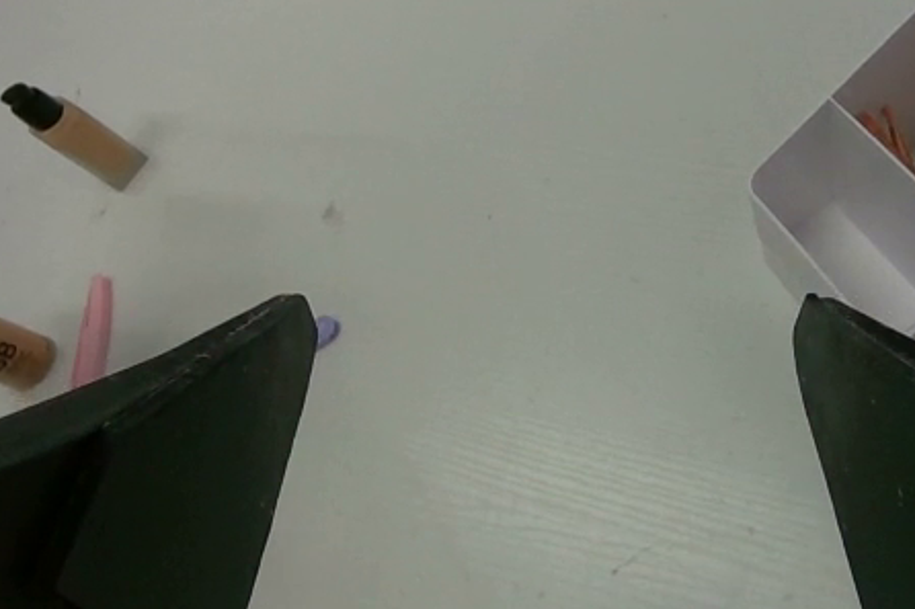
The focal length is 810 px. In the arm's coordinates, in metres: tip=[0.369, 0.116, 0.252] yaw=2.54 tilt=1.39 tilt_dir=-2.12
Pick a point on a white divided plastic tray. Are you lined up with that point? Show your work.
White divided plastic tray: at (840, 208)
Going straight down, the gripper lands at: (717, 522)
Offset right in the image ~ 0.076 m
Offset up in the image ~ 0.144 m
Image right, in the arm's axes = (cos(yaw), sin(yaw)) = (cos(2.54), sin(2.54)) = (-0.824, 0.566)
Image up, in the arm's axes = (-sin(yaw), cos(yaw)) = (-0.566, -0.824)
Move = offset right * image right + offset up * image up = 0.076 * (-0.824, 0.566) + 0.144 * (-0.566, -0.824) = (-0.144, -0.076) m
New position = tip + move = (0.369, 0.116) + (-0.144, -0.076) = (0.225, 0.040) m
Distance to move = sqrt((-0.144)**2 + (-0.076)**2) = 0.163 m
Lined up (within 0.02 m)? 0.163 >= 0.02, so no
